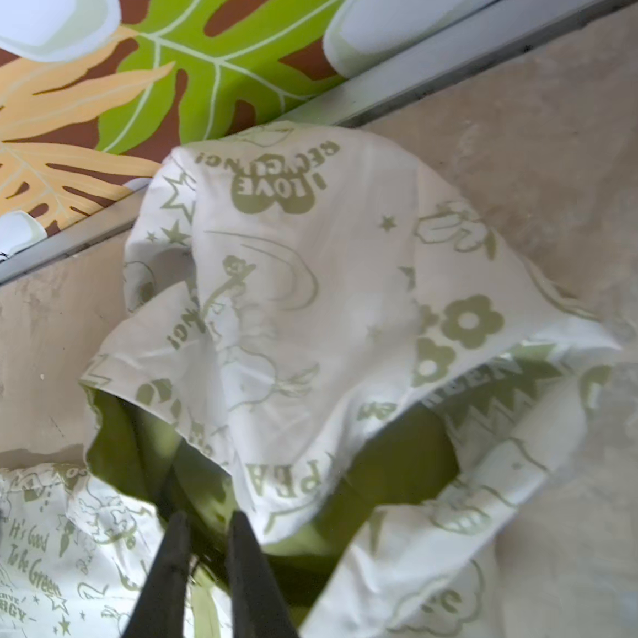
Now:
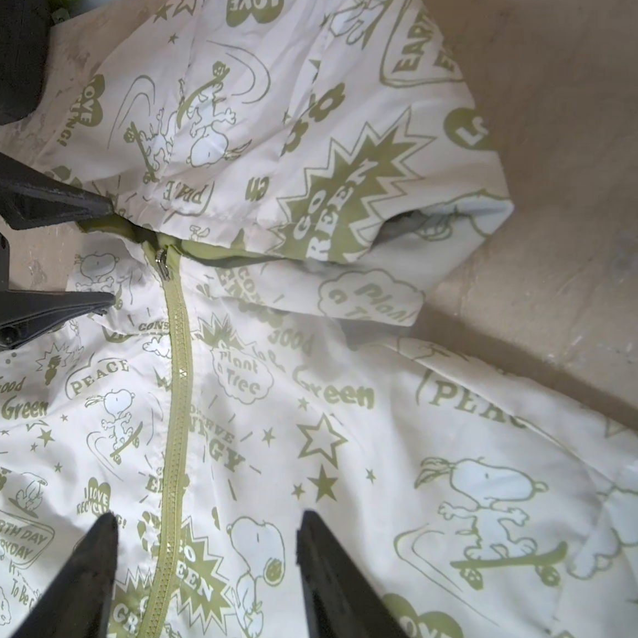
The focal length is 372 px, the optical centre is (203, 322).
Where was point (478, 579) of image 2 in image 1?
out of view
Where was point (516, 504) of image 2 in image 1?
out of view
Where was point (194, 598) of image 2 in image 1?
out of view
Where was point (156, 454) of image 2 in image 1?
out of view
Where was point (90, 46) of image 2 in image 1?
out of view
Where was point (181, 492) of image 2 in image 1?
out of view
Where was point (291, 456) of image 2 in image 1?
out of view
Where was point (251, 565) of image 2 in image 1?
out of view
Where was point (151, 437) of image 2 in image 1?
out of view
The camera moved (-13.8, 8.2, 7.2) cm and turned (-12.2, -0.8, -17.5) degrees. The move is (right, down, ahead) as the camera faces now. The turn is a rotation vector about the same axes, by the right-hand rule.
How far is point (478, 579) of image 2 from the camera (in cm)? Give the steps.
Same point in image 1: out of view, so can't triangulate
Estimated depth ≈ 16.1 cm
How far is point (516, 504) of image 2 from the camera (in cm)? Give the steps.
Same point in image 1: out of view, so can't triangulate
Estimated depth ≈ 15.2 cm
